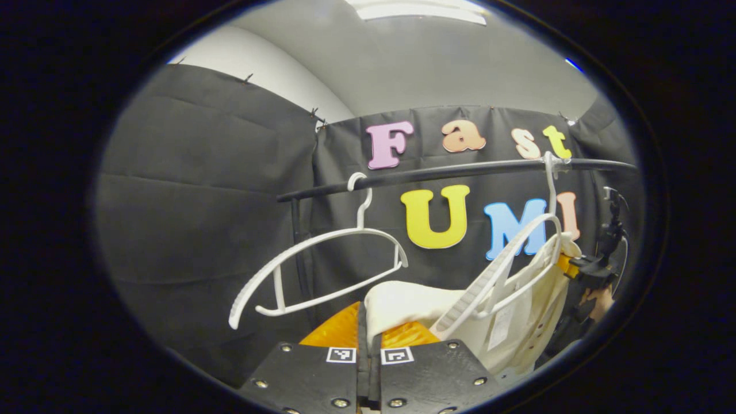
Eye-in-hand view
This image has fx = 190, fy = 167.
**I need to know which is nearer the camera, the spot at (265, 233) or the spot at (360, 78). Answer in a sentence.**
Pretty sure it's the spot at (265, 233).

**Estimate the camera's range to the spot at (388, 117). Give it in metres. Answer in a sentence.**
It's 1.075m away.

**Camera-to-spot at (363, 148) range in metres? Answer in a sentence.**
It's 1.095m away.

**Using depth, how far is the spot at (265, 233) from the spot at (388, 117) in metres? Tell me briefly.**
approx 1.084m

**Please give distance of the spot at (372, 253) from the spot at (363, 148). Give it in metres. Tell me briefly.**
0.716m or so.

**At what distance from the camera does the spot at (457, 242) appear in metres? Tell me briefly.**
About 0.827m from the camera.

